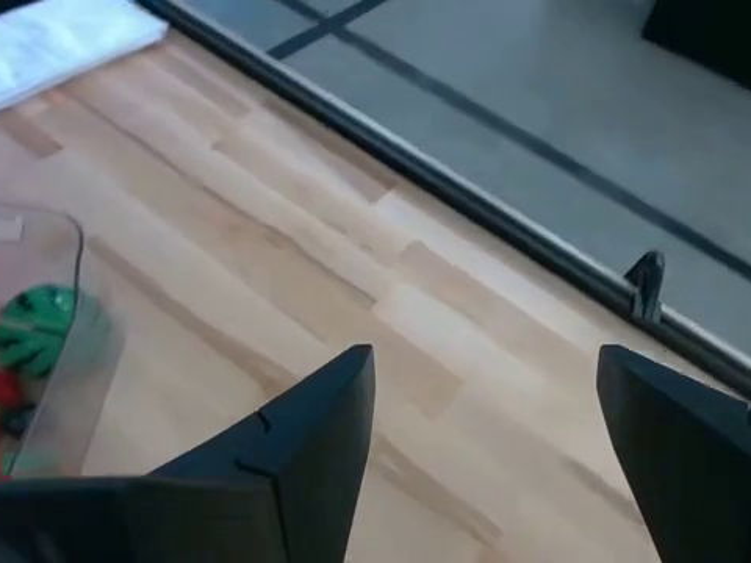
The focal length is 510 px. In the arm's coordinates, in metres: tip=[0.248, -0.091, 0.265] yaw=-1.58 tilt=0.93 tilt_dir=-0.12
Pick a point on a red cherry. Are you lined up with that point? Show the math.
Red cherry: pixel (0, 383)
Going straight down, the gripper lands at: (410, 526)
Gap right in the image ≈ -0.275 m
Gap up in the image ≈ 0.077 m
Image right, in the arm's axes = (cos(yaw), sin(yaw)) = (cos(-1.58), sin(-1.58)) = (-0.009, -1.000)
Image up, in the arm's axes = (-sin(yaw), cos(yaw)) = (1.000, -0.009)
Move = gap right · image right + gap up · image up = -0.275 · (-0.009, -1.000) + 0.077 · (1.000, -0.009) = (0.079, 0.274) m
New position = tip + move = (0.248, -0.091) + (0.079, 0.274) = (0.327, 0.183) m
Distance to move = √(0.079² + 0.274²) = 0.285 m
Lined up (within 0.02 m)? 0.285 ≥ 0.02, so no
